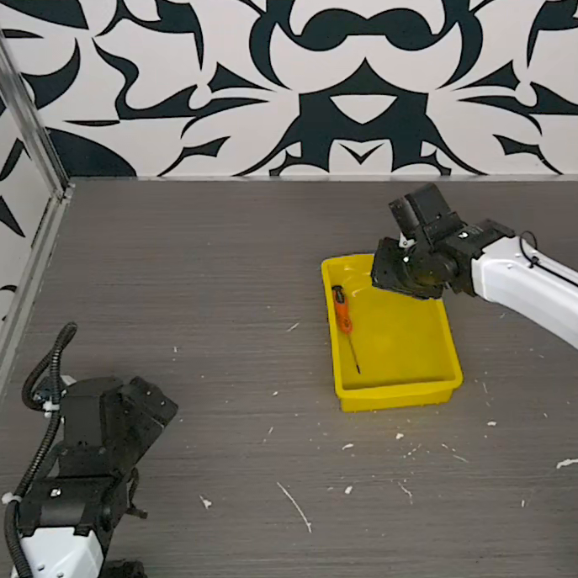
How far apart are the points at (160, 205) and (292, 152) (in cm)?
28.3
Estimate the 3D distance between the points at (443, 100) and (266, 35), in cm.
33.6
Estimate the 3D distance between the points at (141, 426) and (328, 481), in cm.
27.0
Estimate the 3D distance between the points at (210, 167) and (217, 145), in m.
0.05
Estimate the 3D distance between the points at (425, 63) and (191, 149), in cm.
46.9
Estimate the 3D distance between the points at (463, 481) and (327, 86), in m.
0.69
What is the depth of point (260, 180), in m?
1.26
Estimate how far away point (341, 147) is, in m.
1.23
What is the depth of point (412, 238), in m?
0.77
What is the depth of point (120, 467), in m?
0.66
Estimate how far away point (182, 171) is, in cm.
126.8
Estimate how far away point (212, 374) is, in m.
0.97
